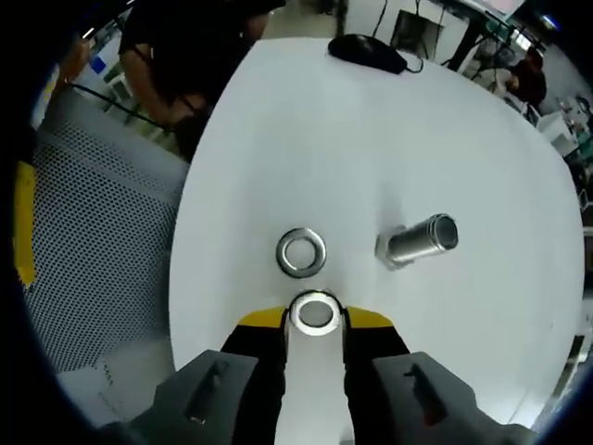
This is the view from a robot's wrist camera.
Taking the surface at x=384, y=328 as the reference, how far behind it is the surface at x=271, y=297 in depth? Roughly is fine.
6 cm.
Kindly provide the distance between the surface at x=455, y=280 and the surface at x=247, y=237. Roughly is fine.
That's roughly 19 cm.
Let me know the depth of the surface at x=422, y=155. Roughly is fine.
Around 16 cm.
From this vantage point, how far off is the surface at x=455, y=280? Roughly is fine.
14 cm or so.
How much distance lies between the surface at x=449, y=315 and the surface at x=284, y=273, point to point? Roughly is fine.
They're about 15 cm apart.
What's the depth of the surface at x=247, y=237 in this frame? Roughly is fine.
It's about 15 cm away.
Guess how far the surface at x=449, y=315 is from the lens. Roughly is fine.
The surface at x=449, y=315 sits about 13 cm away.
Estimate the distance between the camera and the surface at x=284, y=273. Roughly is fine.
Its depth is about 14 cm.
